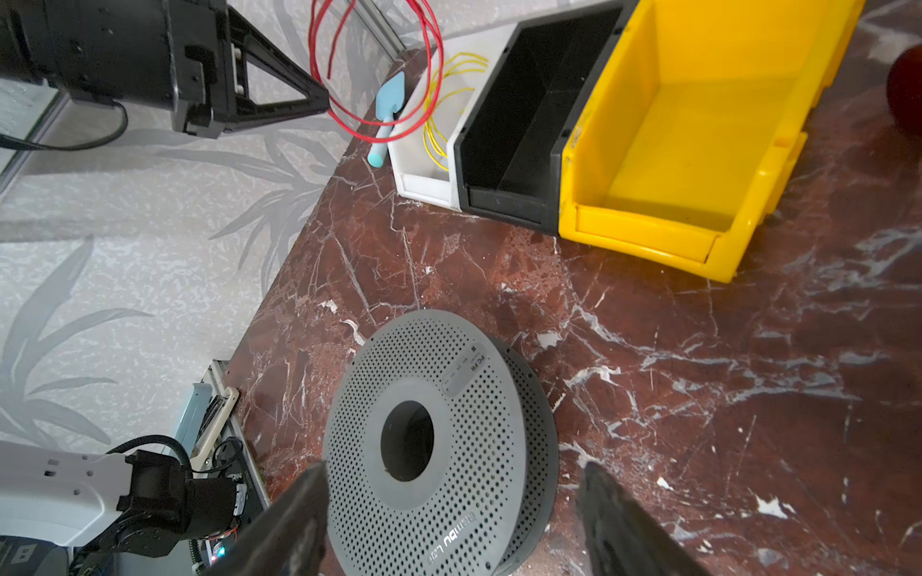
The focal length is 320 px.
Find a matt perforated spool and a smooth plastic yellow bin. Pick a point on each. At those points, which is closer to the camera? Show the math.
Matt perforated spool: pixel (498, 449), depth ~ 21.2 cm
Smooth plastic yellow bin: pixel (699, 125), depth ~ 27.1 cm
Comparison: 21.2 < 27.1
Answer: matt perforated spool
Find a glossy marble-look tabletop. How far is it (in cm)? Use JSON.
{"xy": [699, 349], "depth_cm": 22.3}
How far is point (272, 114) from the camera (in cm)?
23.4
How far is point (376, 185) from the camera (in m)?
0.543
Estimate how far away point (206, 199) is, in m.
0.588
